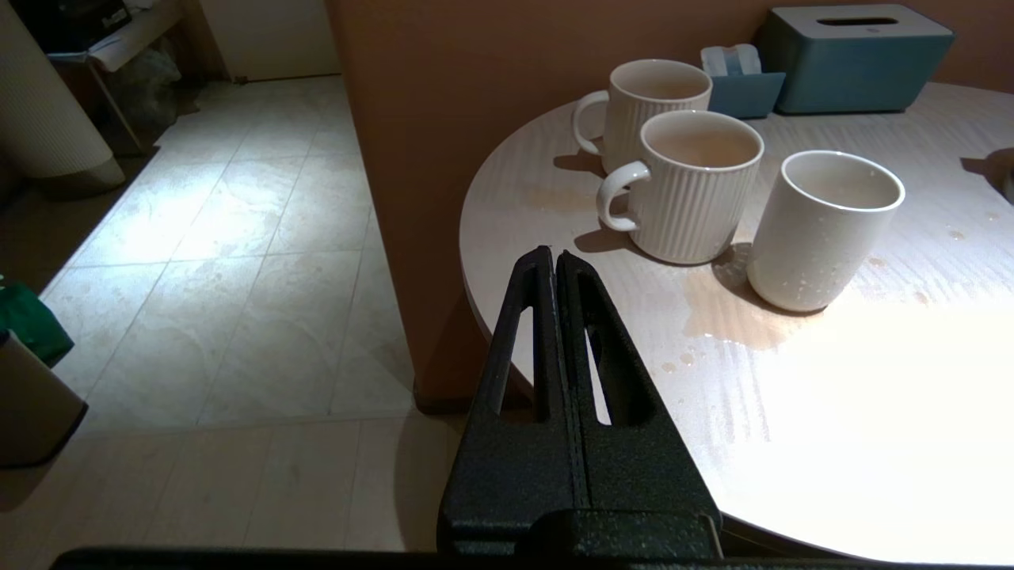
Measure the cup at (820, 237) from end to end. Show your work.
Actual size ≈ 12.0 cm
Endpoints: (792, 310), (853, 155)
Size in the image = √((853 - 792)² + (310 - 155)²) = 167 px
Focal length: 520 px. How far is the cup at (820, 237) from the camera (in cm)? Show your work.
Distance = focal length × actual size / size in the image = 520 × 12.0 / 167 = 37.4 cm
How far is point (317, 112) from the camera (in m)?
2.333
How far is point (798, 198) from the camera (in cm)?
34.1
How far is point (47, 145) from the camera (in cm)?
165.0
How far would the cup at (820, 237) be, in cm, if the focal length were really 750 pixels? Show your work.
Distance = focal length × actual size / size in the image = 750 × 12.0 / 167 = 53.9 cm
